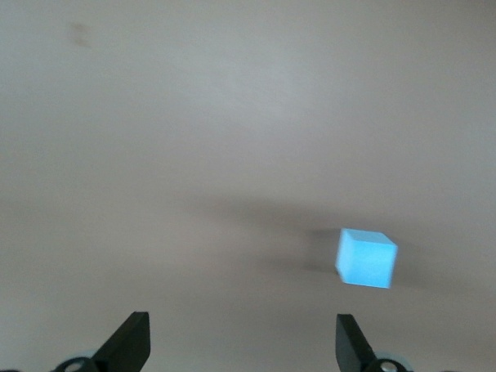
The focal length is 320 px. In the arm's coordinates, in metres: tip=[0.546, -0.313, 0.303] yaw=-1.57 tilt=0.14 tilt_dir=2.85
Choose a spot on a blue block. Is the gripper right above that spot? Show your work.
Blue block: pixel (365, 257)
Spot straight below the gripper: (264, 197)
Offset right in the picture ≈ 0.130 m
Offset up in the picture ≈ -0.065 m
Picture right, in the arm's axes = (cos(yaw), sin(yaw)) = (cos(-1.57), sin(-1.57)) = (0.001, -1.000)
Picture up, in the arm's axes = (-sin(yaw), cos(yaw)) = (1.000, 0.001)
Move = offset right · picture right + offset up · picture up = 0.130 · (0.001, -1.000) + (-0.065) · (1.000, 0.001) = (-0.065, -0.130) m
Target = tip + move = (0.546, -0.313) + (-0.065, -0.130) = (0.481, -0.443) m
Length of the move = √((-0.065)² + (-0.130)²) = 0.145 m
Lined up (within 0.02 m)? 0.145 ≥ 0.02, so no
